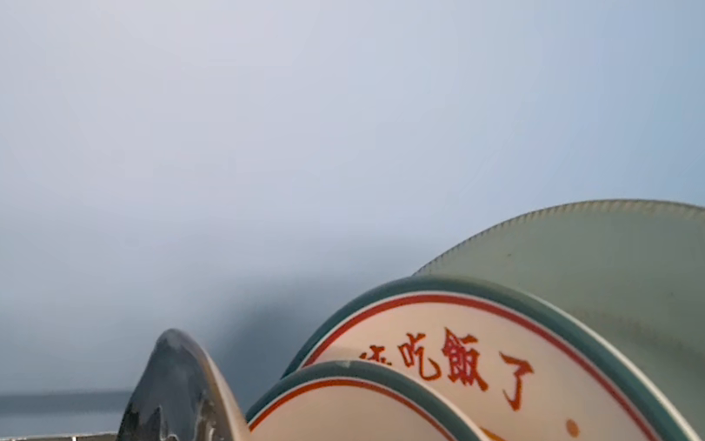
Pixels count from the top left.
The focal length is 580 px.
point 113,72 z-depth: 0.27 meters.
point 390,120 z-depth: 0.34 meters.
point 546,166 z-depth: 0.40 meters.
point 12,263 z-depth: 0.28 meters.
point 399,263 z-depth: 0.38 meters.
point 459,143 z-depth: 0.37 meters.
